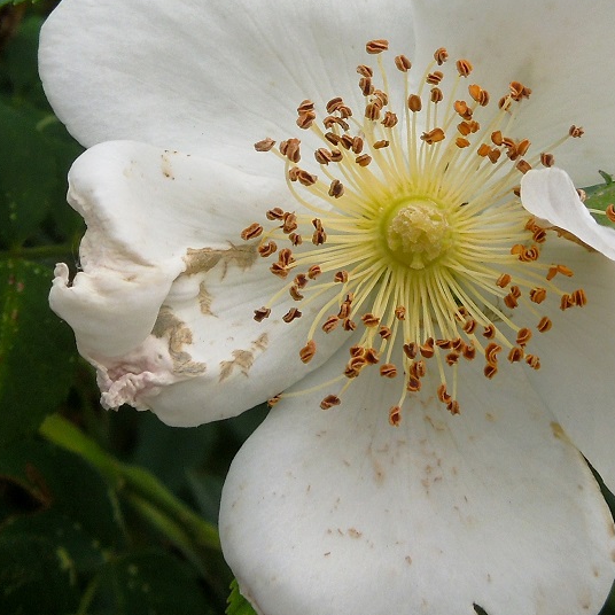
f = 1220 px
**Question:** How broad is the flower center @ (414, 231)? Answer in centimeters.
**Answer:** 2.5 centimetres

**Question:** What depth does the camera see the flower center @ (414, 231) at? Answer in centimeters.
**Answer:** 9.2 centimetres

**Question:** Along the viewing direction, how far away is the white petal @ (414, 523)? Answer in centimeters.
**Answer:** 7.9 centimetres

